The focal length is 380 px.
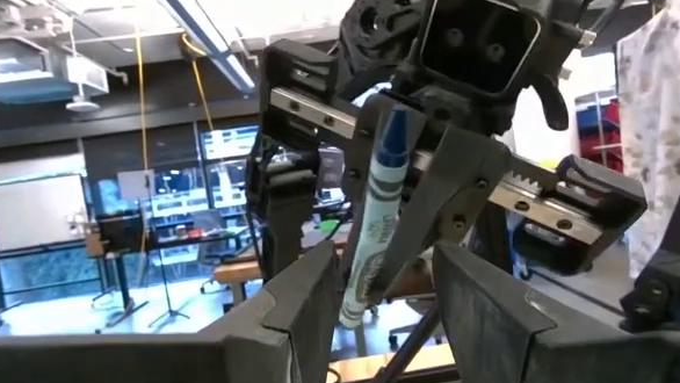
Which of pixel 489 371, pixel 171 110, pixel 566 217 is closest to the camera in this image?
pixel 489 371

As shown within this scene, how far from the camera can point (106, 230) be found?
12.322 ft

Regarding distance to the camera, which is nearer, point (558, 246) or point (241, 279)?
point (558, 246)

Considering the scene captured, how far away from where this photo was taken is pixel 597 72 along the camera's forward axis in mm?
3518

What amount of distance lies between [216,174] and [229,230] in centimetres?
63.7

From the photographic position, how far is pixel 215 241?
159.31 inches

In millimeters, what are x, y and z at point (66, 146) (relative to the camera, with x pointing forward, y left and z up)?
(4139, 2981, 488)

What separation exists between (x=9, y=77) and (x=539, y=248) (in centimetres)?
482.7

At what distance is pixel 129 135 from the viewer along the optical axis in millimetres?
4193

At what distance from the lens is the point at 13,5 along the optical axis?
3.268 meters

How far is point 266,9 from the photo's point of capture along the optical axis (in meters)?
3.521

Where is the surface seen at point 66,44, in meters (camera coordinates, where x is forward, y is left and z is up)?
(3.704, 2.664, 1.432)

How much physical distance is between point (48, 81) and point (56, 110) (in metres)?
0.483

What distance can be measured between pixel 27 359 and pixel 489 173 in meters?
0.187

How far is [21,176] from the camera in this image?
407.5 cm

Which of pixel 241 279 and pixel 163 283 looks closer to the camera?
pixel 241 279

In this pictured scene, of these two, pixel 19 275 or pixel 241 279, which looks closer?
pixel 241 279

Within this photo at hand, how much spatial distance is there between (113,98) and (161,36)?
93.3 centimetres

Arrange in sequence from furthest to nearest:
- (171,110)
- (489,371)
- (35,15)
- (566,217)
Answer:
(171,110) → (35,15) → (566,217) → (489,371)

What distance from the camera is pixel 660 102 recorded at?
1584 mm

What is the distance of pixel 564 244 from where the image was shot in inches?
8.07

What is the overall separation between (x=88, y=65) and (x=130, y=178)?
1257 mm

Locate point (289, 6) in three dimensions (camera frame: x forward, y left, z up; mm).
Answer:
(3537, 472, 1738)
